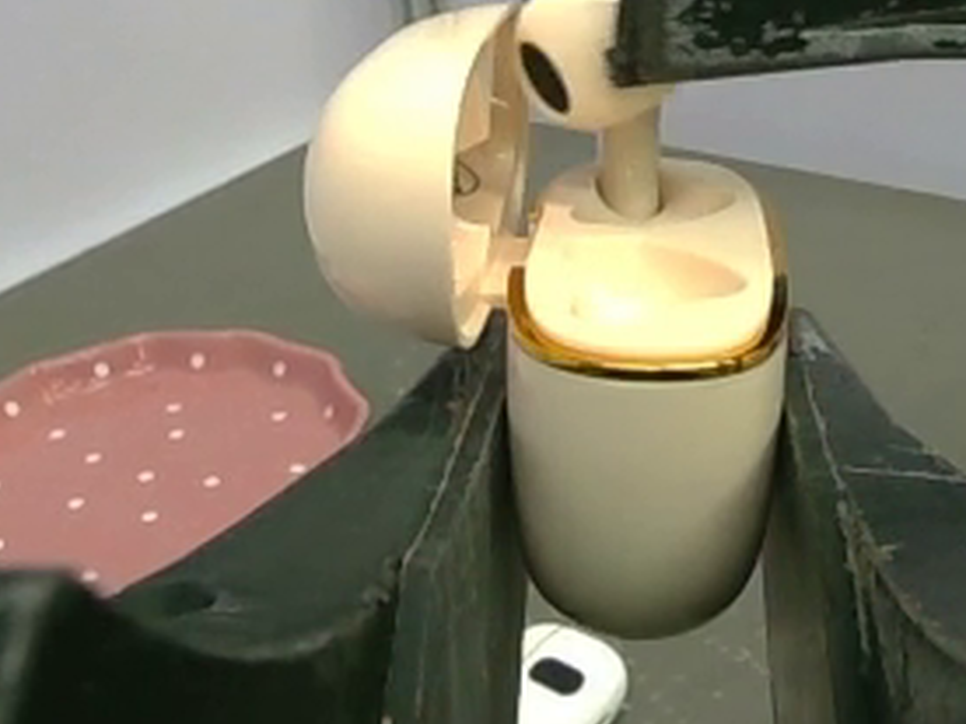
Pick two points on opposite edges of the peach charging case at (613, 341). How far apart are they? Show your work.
True size ≈ 5.1 cm
Endpoints: (399, 31), (759, 552)
Apparent size = √((759 - 399)² + (552 - 31)²) = 633 px
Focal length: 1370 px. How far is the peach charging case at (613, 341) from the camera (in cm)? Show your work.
Distance = focal length × true size / apparent size = 1370 × 5.1 / 633 = 11.0 cm
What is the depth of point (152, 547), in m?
0.530
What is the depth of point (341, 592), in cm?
7.6
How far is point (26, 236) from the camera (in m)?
0.805
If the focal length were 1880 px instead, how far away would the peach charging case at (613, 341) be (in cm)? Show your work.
Distance = focal length × true size / apparent size = 1880 × 5.1 / 633 = 15.1 cm
